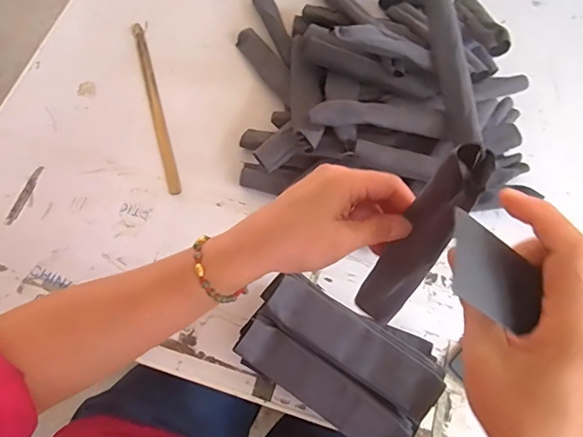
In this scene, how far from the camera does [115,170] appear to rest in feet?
1.970

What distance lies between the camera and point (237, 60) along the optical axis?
2.205 feet

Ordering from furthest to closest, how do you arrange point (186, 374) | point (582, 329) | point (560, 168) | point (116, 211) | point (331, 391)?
point (560, 168), point (116, 211), point (186, 374), point (331, 391), point (582, 329)

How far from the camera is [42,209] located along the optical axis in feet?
1.884

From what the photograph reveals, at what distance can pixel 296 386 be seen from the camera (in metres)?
0.486

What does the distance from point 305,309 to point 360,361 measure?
7.4 cm

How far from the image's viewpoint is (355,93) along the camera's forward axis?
58.3cm

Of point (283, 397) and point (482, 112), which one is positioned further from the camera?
point (482, 112)

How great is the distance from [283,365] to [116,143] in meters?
0.354

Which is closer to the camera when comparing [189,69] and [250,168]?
[250,168]

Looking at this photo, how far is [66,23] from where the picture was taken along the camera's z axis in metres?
0.673

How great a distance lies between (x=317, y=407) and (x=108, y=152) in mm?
399

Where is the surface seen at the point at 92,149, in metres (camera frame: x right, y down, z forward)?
(-0.254, -0.088, 0.610)

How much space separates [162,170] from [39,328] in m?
0.299

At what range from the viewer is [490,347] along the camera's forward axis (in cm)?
24.6

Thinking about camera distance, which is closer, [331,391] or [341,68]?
[331,391]

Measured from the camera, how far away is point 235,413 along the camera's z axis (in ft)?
1.899

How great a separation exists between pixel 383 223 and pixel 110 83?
0.481 metres

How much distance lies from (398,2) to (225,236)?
19.89 inches

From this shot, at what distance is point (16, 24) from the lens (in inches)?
69.59

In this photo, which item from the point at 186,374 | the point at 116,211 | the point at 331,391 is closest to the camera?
the point at 331,391

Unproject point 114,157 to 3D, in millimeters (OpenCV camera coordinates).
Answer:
(-224, -77, 607)

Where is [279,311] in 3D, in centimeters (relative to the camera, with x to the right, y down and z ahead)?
(-1.2, 9.3, 48.1)
